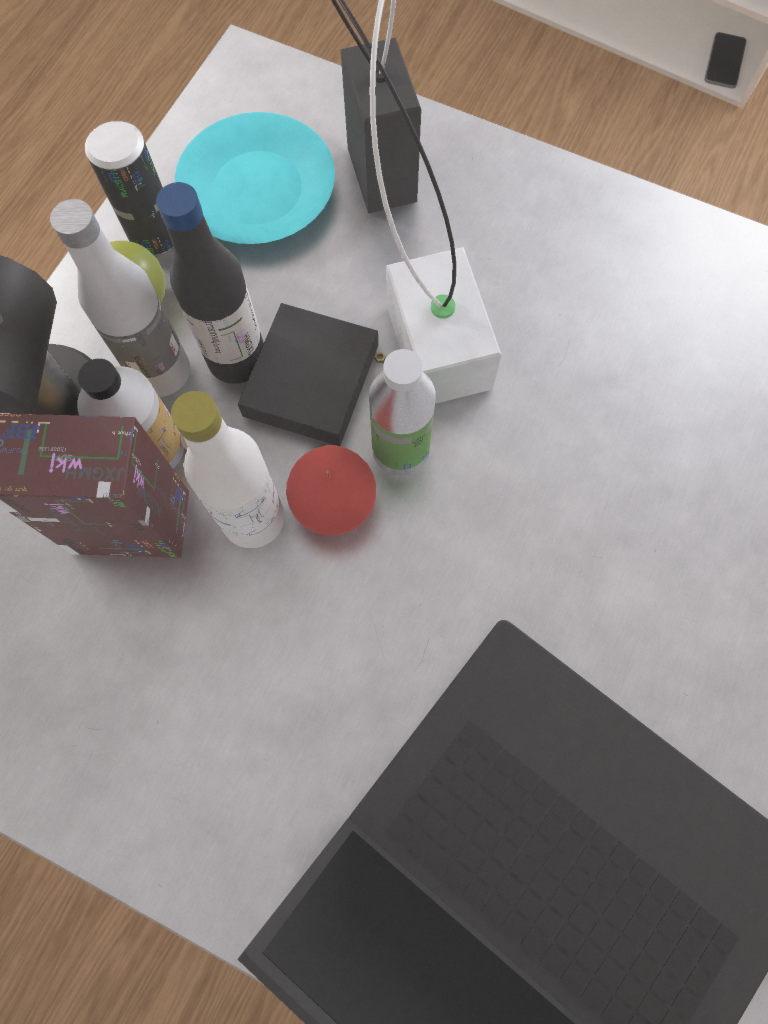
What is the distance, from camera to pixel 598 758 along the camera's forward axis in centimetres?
66.2

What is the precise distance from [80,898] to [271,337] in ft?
3.229

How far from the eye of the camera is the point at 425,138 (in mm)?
876

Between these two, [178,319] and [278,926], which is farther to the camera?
[178,319]

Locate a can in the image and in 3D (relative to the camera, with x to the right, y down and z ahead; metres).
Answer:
(129, 183), at (-0.233, -0.301, 0.728)

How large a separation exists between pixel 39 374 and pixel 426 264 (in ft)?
1.162

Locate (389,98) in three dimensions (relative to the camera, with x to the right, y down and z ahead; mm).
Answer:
(5, -380, 730)

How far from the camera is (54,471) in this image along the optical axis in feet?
1.900

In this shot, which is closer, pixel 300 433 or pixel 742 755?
pixel 742 755

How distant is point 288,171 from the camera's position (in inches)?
33.83

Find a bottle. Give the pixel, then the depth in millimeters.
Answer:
(401, 414), 637 millimeters

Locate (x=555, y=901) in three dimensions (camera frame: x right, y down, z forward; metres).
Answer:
(0.136, 0.308, 0.628)

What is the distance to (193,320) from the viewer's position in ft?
2.238

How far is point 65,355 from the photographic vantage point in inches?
29.84

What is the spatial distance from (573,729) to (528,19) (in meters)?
1.728

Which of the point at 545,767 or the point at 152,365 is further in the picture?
the point at 152,365

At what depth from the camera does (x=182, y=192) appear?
577 mm

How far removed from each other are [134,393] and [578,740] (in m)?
0.468

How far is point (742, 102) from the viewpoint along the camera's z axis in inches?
66.99
